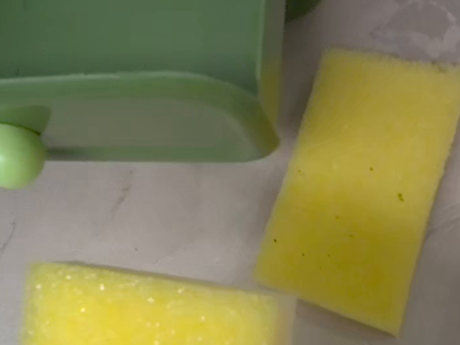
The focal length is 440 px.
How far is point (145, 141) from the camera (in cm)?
16.6
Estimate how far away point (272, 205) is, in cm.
23.5
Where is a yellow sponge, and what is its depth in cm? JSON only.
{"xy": [343, 239], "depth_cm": 19.9}
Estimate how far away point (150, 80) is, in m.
0.13
